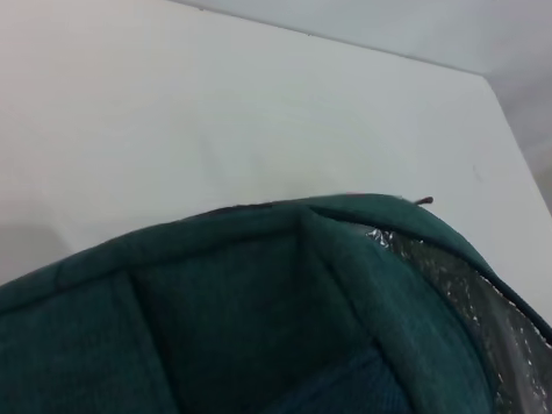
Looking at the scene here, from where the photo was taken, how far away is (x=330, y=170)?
0.572 metres

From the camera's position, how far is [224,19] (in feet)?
1.798

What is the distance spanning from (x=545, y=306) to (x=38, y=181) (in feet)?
1.907

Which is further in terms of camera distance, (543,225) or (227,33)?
(543,225)

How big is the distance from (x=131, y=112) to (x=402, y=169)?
0.995 ft

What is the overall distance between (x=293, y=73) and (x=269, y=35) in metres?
0.037

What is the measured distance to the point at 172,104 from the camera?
1.532ft

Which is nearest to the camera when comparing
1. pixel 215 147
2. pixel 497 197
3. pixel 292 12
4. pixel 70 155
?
pixel 70 155

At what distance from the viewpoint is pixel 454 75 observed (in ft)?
2.775

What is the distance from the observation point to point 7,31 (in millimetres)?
394

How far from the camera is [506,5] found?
721mm

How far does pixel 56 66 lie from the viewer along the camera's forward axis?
0.408 m

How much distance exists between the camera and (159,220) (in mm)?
417

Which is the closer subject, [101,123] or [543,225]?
[101,123]

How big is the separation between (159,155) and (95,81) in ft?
0.187

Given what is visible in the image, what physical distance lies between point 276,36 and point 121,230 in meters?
0.265

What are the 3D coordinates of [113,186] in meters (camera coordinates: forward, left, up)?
(0.402, 0.093, 0.012)

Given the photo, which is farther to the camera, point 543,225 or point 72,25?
point 543,225

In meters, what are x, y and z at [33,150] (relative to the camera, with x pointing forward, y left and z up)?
(0.373, 0.128, 0.030)

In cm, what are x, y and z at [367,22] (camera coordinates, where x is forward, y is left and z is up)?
(65.4, -8.3, 16.8)

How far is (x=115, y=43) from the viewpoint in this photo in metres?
0.451

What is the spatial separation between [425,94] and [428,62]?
55 mm

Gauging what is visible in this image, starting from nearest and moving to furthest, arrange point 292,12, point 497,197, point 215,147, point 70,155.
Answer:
1. point 70,155
2. point 215,147
3. point 292,12
4. point 497,197
